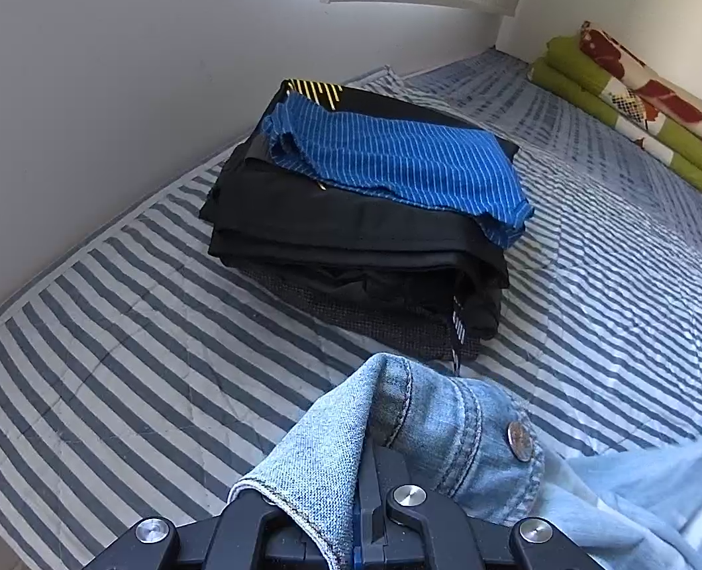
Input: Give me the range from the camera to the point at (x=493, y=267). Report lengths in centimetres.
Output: 29.0 centimetres.
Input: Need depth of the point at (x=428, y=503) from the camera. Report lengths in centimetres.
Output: 7.7 centimetres.
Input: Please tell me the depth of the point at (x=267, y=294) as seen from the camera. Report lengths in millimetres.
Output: 356 millimetres.
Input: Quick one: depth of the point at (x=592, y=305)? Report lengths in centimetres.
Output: 45.3 centimetres.
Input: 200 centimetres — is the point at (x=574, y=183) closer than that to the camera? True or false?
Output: True.
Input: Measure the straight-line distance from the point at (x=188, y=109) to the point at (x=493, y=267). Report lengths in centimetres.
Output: 38.4 centimetres.
